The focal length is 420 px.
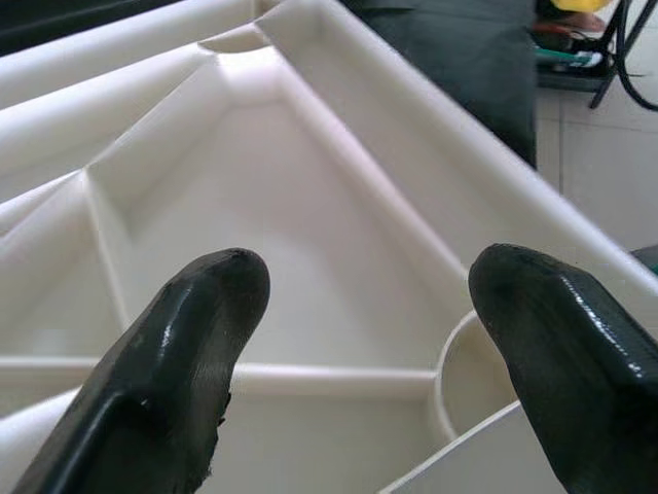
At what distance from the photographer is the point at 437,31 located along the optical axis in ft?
1.174

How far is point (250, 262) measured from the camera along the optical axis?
0.093 meters

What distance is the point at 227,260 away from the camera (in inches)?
3.38

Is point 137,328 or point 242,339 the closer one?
point 137,328

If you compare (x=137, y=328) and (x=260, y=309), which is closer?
(x=137, y=328)

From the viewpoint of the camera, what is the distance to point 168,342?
0.061 metres

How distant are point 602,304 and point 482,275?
0.034m

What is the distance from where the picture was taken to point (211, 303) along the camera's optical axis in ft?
0.238

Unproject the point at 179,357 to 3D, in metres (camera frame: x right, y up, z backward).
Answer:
(-0.022, -0.016, -0.060)

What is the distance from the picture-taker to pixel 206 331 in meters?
0.067

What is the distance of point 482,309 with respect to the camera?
99mm

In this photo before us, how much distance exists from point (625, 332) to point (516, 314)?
0.073ft

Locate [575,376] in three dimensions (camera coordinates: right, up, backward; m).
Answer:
(0.038, -0.020, -0.065)

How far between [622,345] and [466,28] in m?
0.370

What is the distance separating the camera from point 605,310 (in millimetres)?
65

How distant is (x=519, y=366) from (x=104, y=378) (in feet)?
0.238

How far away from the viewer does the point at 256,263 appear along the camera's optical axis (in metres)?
0.096

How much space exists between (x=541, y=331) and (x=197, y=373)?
0.058 meters

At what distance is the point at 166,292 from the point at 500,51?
35.9 centimetres

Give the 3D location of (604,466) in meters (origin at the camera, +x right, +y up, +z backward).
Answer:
(0.040, -0.032, -0.061)
